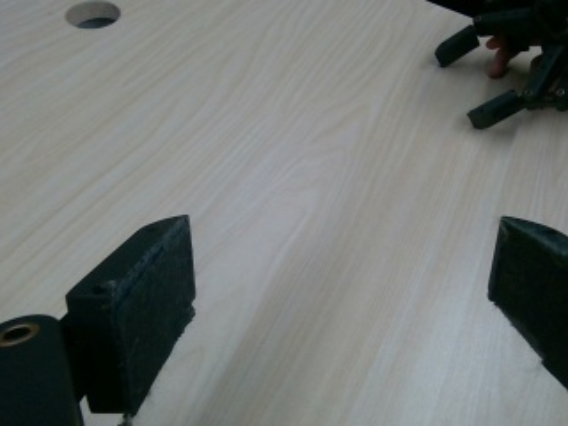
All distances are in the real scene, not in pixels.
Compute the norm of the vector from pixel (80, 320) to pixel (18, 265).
about 21.7cm
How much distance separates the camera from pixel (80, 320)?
about 6.5cm
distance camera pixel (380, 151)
about 30.9cm
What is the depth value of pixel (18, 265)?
about 24.0cm
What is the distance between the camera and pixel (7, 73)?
about 33.0cm
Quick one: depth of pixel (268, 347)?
about 22.2cm
